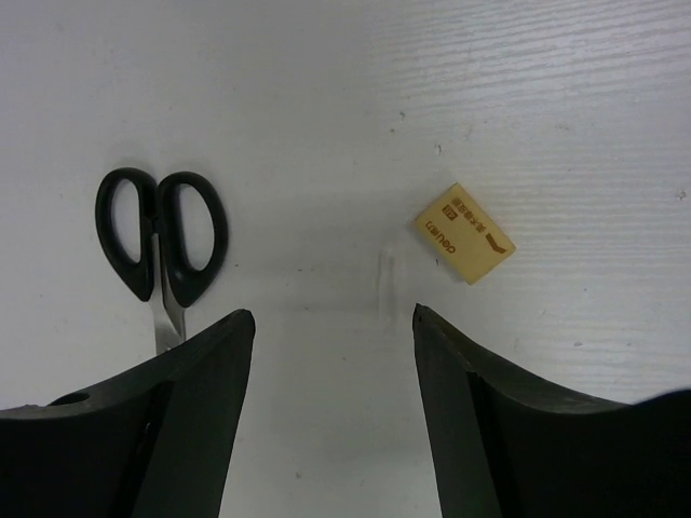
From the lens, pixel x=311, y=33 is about 16.0 centimetres away.
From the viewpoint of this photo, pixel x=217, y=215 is 18.1 centimetres away.
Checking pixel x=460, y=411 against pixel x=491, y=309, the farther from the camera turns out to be pixel x=491, y=309.
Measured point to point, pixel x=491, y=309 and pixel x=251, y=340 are 9.5 centimetres apart.
